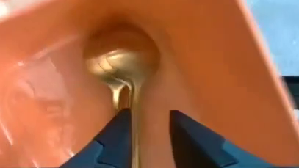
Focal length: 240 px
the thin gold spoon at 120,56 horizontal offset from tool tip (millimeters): left: 18
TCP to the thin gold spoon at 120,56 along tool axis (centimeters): 3.4
